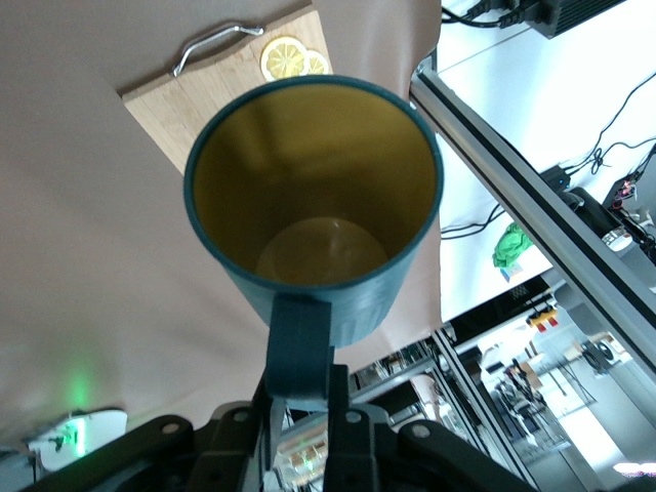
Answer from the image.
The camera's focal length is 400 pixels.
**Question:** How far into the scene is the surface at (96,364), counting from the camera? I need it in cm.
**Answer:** 83.5

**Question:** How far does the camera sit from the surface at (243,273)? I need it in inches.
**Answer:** 4.2

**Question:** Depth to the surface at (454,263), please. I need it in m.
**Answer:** 1.182

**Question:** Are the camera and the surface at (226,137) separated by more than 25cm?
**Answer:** no

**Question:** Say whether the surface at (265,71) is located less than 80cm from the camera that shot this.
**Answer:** yes

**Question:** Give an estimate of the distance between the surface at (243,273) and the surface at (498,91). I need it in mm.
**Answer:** 726

